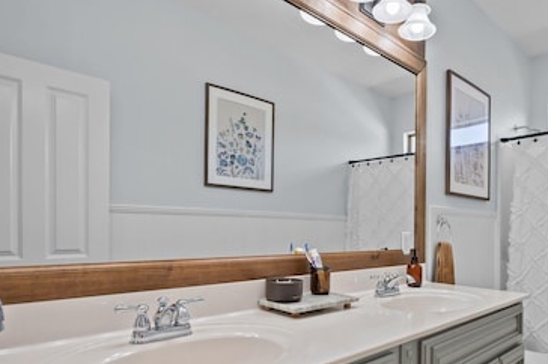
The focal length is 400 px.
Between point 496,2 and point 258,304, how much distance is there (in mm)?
2395

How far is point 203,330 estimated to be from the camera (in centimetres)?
102

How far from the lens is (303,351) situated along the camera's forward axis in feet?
2.71

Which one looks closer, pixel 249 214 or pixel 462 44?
pixel 249 214

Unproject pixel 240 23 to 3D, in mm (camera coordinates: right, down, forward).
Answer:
(-94, -494, 1366)

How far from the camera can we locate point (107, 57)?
3.61 feet

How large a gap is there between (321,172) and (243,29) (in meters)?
0.55

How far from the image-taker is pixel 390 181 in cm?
179

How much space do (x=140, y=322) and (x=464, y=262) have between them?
1924mm

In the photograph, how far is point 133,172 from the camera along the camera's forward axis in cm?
110

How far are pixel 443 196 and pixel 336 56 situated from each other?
973 millimetres

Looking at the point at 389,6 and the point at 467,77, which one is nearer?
the point at 389,6

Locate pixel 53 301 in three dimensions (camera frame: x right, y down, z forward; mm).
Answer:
(-491, 278, 955)

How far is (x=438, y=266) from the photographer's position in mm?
1924

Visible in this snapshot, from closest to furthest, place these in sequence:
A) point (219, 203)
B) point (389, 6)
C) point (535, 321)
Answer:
point (219, 203), point (389, 6), point (535, 321)

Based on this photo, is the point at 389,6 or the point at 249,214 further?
the point at 389,6

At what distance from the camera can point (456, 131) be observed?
2177 millimetres

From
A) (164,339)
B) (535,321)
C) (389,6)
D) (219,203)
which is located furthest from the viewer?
(535,321)

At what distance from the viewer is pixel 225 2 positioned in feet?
4.40

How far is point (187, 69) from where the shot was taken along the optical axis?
123 cm

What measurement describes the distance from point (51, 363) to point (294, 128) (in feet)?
3.23

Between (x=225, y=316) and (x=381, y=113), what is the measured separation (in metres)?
1.13

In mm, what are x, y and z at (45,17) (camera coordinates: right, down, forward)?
(-494, -355, 1020)
